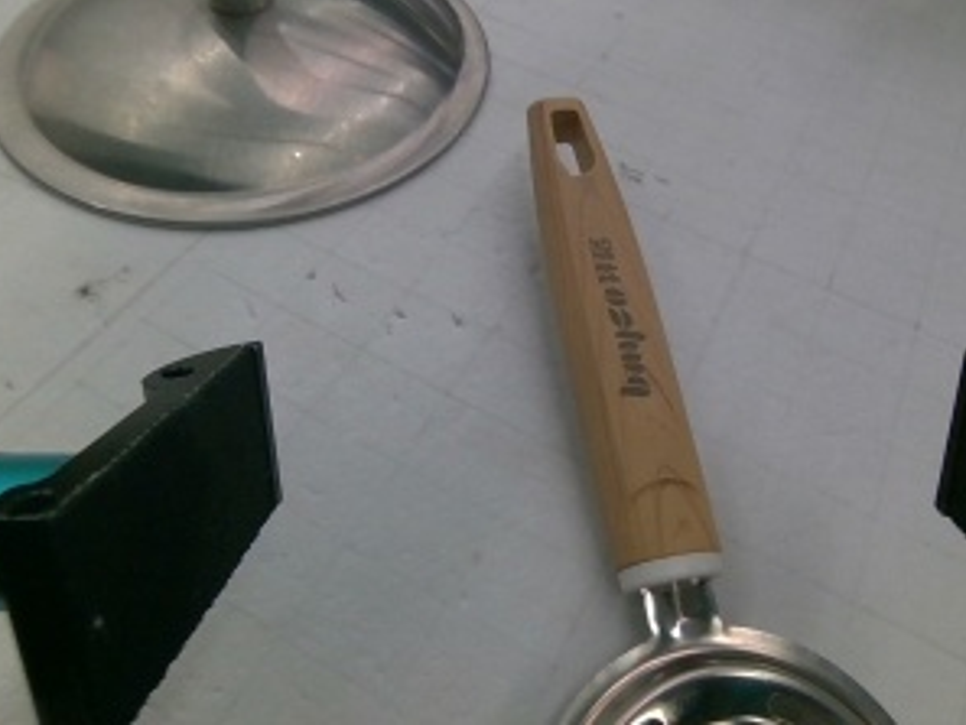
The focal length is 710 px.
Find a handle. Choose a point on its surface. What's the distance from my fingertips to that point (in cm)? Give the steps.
Where the fingertips would meet: at (597, 381), depth ≈ 11.4 cm
Handle: at (639, 440), depth ≈ 13.9 cm
Forward = object depth - fingertip depth = 13.9 - 11.4 = 2.5 cm
Right of the fingertips ≈ 1.0 cm
Down from the fingertips ≈ 1.3 cm
Distance = sqrt(forward^2 + right^2 + down^2) = sqrt(2.5^2 + 1.0^2 + 1.3^2) = 3.0 cm
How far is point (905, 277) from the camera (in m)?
0.197
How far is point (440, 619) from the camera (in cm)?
13.4
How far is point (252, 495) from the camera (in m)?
0.087
